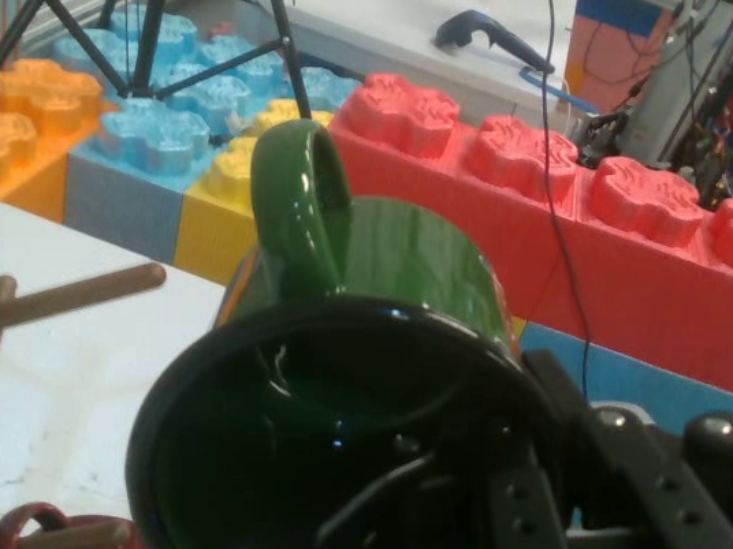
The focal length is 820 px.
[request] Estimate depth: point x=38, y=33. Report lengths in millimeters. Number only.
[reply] 1144
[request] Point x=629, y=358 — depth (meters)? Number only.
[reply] 0.998
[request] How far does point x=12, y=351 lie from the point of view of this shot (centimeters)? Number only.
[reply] 62.5
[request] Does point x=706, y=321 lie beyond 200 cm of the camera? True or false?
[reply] false
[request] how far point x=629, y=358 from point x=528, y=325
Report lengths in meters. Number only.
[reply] 0.126
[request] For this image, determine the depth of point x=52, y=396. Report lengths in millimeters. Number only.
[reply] 602
